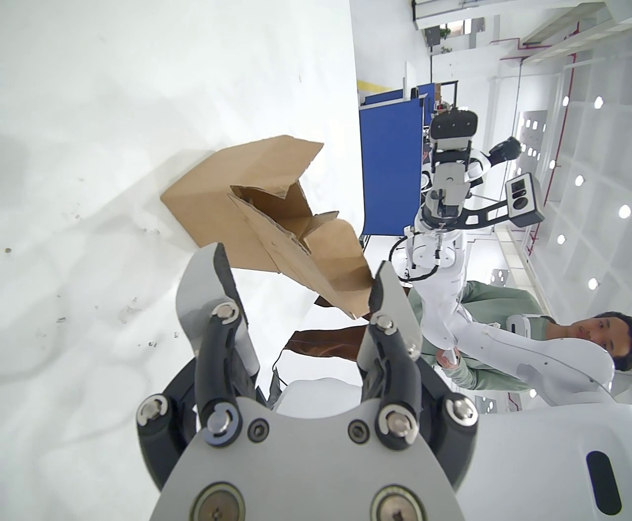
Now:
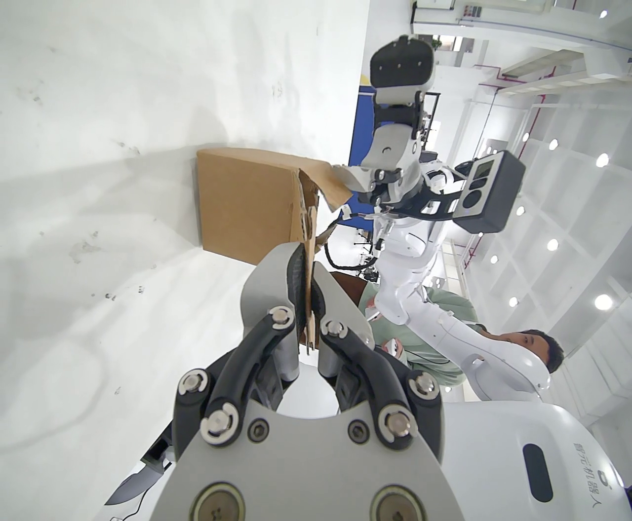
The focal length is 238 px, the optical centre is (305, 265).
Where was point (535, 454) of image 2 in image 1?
[601, 462]
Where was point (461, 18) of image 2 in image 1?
[464, 2]
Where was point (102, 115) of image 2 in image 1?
[125, 213]
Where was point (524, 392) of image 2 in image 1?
[588, 393]
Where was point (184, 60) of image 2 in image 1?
[181, 152]
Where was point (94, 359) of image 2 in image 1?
[144, 395]
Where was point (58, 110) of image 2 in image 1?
[93, 219]
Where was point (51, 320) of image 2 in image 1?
[109, 368]
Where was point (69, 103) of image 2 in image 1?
[100, 213]
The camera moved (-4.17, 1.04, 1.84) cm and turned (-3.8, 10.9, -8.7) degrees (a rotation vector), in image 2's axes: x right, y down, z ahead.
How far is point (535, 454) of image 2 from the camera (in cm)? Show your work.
In image 1: (601, 462)
Lens distortion: too large to triangulate
Depth ≈ 27.3 cm
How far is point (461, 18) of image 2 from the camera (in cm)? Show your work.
In image 1: (464, 2)
Lens distortion: too large to triangulate
Depth ≈ 328.1 cm
